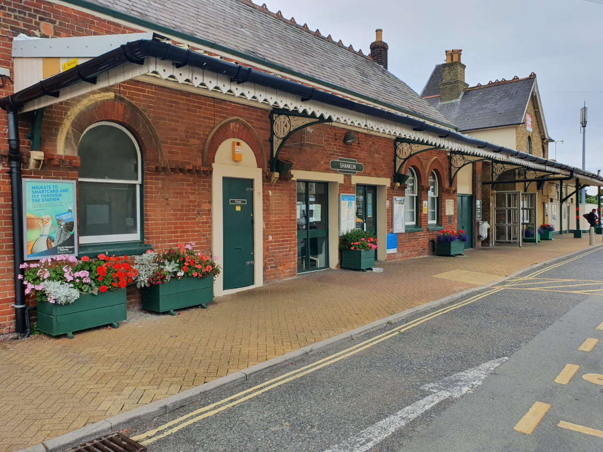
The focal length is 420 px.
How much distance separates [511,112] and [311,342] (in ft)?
72.1

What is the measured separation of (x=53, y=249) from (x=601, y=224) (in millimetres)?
35438

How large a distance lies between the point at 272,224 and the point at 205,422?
6.08 m

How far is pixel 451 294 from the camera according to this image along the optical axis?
8.70 meters

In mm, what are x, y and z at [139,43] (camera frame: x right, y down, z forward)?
(-1530, -1725, 3979)

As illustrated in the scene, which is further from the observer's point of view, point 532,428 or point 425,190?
point 425,190

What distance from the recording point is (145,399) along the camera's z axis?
3.89m

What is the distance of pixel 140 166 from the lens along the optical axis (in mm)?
7152

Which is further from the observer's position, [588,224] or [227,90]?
[588,224]

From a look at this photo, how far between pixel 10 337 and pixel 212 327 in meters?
2.61

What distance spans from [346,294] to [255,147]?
360 centimetres

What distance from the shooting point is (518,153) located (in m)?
14.5

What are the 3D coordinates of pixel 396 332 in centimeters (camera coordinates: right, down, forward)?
(140, 157, 621)

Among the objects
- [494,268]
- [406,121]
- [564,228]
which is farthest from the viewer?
[564,228]

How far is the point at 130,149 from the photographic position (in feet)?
23.3

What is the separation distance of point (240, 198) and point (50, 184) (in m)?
3.63

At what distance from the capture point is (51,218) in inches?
233

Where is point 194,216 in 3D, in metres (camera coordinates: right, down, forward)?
(-1.98, -0.17, 7.84)

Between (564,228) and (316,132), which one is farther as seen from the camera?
(564,228)

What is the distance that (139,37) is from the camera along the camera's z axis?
4398mm

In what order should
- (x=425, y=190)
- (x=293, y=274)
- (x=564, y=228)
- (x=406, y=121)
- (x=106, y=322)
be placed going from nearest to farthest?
(x=106, y=322) < (x=406, y=121) < (x=293, y=274) < (x=425, y=190) < (x=564, y=228)

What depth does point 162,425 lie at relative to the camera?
359cm

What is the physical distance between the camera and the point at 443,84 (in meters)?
26.1
